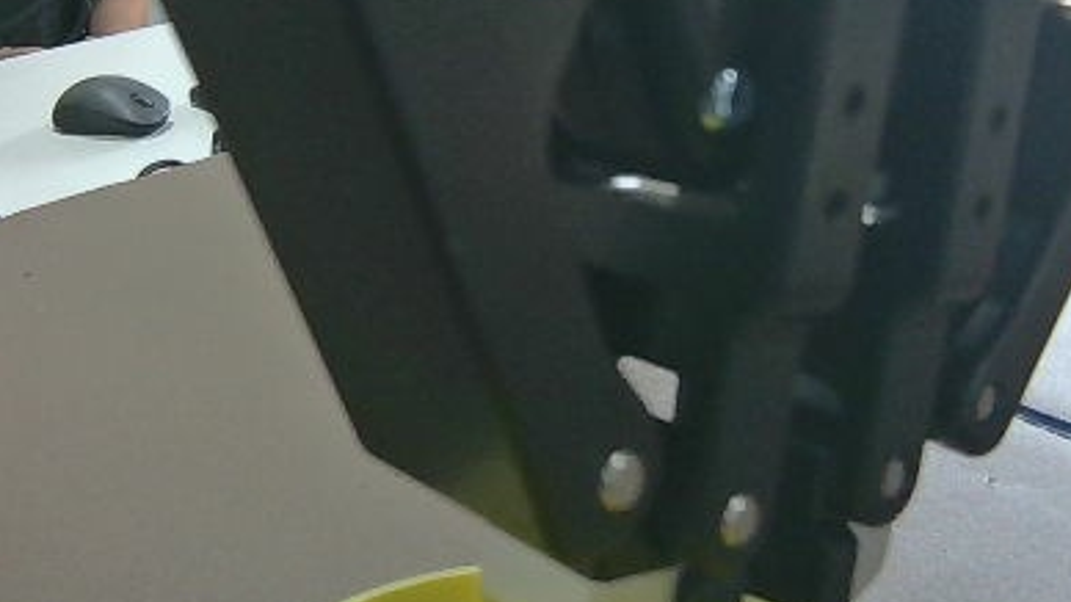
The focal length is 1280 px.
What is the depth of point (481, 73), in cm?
9.1
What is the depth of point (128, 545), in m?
0.406
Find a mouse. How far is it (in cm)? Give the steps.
Position in the image: (100, 106)
Opposite edges: (56, 106), (169, 106)
Span in the image = 169 - 56 = 113 px
Real span ~ 9.5 cm
Distance from the camera = focal length * real span / span in the image = 1280 * 9.5 / 113 = 107.6 cm
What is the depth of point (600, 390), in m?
0.107
